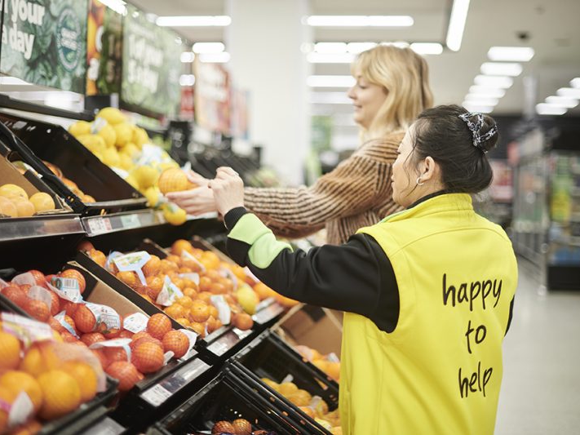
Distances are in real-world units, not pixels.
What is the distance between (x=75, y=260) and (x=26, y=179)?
31 cm

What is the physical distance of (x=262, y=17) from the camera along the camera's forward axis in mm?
8991

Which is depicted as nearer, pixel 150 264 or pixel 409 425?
pixel 409 425

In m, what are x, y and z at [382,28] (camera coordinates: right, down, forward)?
(1.78, -3.64, 11.66)

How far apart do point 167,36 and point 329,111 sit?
2015 centimetres

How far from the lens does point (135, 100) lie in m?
3.29

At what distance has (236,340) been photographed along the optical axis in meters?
2.22

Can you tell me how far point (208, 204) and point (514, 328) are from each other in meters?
5.50

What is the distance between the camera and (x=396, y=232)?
60.3 inches

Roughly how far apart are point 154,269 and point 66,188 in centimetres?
44

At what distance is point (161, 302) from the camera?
7.03 ft

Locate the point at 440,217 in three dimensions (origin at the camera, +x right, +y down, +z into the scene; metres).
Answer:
(0.40, 0.00, 1.60)

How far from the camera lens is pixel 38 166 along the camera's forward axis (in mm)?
2102

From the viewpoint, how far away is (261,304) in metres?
2.82

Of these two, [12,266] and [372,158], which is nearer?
[12,266]

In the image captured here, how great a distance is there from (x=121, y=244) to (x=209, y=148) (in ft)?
9.29

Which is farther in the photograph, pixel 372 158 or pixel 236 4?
pixel 236 4

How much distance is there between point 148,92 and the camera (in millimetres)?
3441

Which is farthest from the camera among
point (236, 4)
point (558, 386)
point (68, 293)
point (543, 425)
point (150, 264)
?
point (236, 4)

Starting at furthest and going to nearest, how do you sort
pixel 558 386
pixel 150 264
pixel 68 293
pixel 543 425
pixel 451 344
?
1. pixel 558 386
2. pixel 543 425
3. pixel 150 264
4. pixel 68 293
5. pixel 451 344

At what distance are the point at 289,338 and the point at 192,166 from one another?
1432mm

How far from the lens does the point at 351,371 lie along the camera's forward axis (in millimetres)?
1629

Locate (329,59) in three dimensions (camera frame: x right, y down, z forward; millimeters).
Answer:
(891, -3600, 13754)
